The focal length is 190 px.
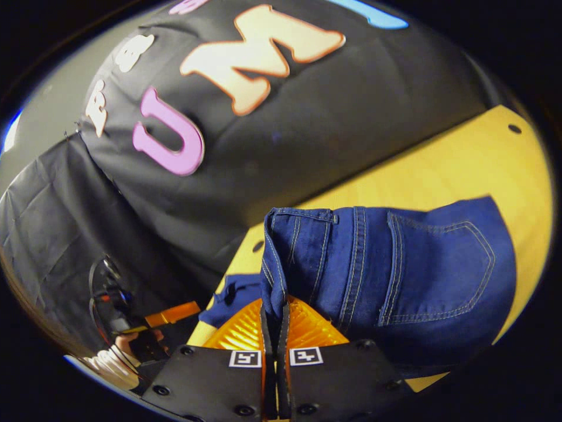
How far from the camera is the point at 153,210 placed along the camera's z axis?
0.706 m

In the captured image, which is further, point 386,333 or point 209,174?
point 209,174

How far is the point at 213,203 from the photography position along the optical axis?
0.603 metres

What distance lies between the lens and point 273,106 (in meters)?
0.370

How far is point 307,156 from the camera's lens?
1.444 ft

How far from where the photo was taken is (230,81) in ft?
1.109

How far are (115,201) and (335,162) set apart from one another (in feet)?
3.075

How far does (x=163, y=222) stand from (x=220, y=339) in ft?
2.689

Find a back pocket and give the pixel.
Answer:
[437,269]

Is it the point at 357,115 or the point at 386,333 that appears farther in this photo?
the point at 357,115

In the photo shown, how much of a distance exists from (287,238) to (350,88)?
0.386m

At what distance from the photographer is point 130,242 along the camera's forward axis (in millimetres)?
636

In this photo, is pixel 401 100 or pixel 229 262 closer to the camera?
pixel 401 100

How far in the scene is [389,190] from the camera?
331 mm

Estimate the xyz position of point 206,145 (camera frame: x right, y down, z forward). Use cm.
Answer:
(-20.4, -20.8, 46.6)

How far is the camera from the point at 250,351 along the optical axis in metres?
0.058

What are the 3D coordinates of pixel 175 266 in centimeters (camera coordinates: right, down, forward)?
(-50.1, 30.0, 75.4)

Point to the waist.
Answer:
(302, 246)

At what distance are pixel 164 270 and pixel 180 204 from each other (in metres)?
0.375
